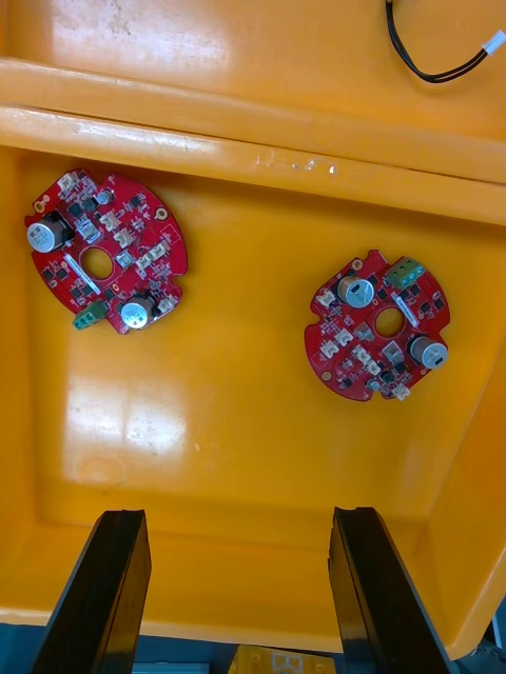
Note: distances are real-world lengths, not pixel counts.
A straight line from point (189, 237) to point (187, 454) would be fifteen centimetres long.
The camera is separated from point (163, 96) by fifteen centimetres.
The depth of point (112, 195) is twenty-two centimetres.
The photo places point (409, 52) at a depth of twenty centimetres.
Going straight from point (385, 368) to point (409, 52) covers seventeen centimetres.
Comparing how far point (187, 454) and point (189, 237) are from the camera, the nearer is point (189, 237).
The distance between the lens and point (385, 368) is twenty-six centimetres.
